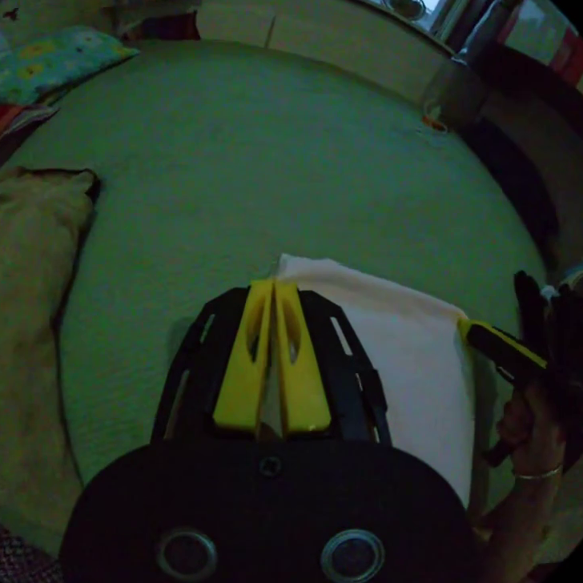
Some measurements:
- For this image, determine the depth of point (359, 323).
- 251 mm
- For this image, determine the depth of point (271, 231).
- 273 mm
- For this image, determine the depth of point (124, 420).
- 153 mm
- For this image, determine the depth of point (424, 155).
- 591 mm
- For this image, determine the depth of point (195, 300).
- 214 mm
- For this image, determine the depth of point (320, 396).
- 70 mm
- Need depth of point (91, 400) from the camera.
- 148 mm
